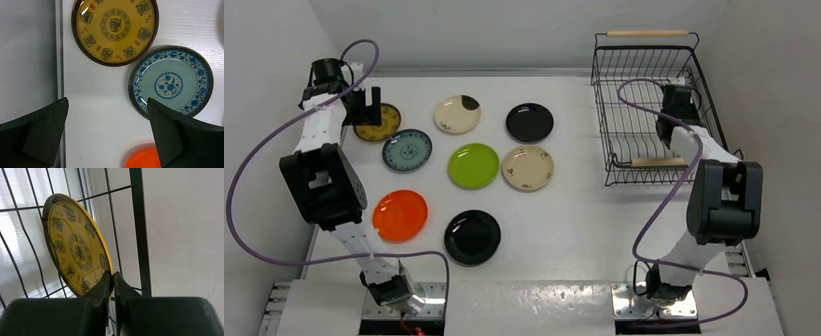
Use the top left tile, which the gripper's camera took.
How long would a straight line from point (63, 58) to the blue-grey plate at (171, 82) be? (Unit: cm)
22.4 centimeters

In terms of depth, which comes first from the camera: the blue-grey plate at (171, 82) or point (144, 161)?
the blue-grey plate at (171, 82)

Let me know whether point (0, 92) is farther from the camera than 11 centimeters. Answer yes or no.
yes

Which one is more in the foreground, point (78, 135) or point (65, 14)?
point (65, 14)

I'm trying to tell which is farther from the camera, point (136, 67) or point (63, 58).
point (63, 58)

Is point (165, 62) nearer than 38 centimeters to the camera or not? Answer yes or no.
yes

